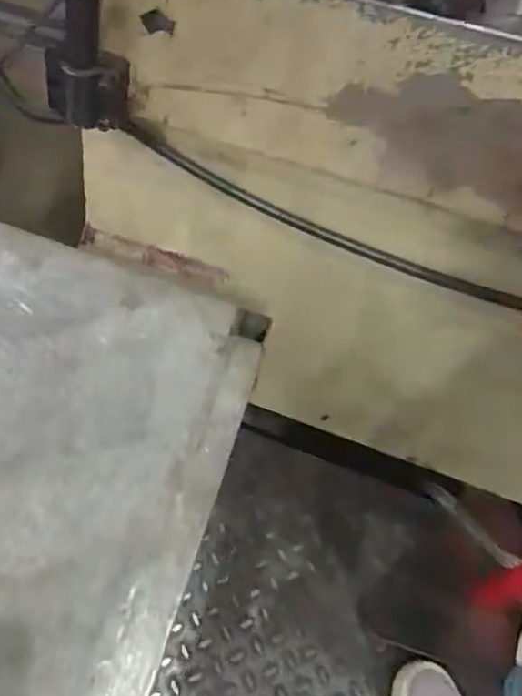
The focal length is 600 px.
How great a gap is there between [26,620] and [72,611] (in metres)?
0.04

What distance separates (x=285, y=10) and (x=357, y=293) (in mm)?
360

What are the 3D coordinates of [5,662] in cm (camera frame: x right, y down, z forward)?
(-21.4, 26.1, 49.3)

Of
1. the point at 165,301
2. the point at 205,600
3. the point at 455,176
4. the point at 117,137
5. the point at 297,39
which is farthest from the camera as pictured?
the point at 205,600

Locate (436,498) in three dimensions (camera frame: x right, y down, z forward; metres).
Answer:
(0.276, 0.239, 1.084)

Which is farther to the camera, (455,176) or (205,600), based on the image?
(205,600)

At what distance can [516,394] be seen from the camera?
0.81 metres

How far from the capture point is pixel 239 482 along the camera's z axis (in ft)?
3.50

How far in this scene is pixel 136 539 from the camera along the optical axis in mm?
567

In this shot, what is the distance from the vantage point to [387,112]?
1.571 feet

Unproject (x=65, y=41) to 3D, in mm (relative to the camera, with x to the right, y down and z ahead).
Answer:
(-161, -256, 458)

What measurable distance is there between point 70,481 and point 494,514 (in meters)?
0.73

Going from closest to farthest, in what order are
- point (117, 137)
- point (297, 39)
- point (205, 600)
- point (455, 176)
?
point (297, 39) → point (455, 176) → point (117, 137) → point (205, 600)

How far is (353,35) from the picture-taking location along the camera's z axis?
16.81 inches

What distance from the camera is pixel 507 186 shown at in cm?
51.5

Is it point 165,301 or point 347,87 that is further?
point 165,301

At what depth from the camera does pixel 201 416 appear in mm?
632

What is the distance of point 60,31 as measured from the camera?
0.45 metres

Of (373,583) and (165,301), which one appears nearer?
(165,301)

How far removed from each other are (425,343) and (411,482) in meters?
0.40

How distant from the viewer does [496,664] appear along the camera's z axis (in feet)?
3.13

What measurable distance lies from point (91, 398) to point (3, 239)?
24.1 cm

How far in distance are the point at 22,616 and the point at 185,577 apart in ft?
0.48
